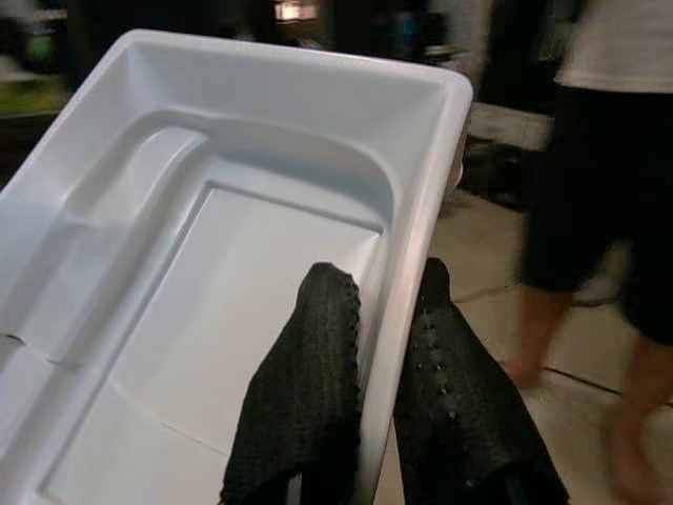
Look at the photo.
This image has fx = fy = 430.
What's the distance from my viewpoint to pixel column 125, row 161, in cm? 13 cm.
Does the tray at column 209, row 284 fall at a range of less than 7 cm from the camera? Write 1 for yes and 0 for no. 0
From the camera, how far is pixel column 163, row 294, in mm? 127 mm.
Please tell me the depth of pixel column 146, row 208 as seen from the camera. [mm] 131 mm.
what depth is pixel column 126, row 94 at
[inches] 5 in.
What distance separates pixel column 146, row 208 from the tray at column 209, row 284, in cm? 3 cm.
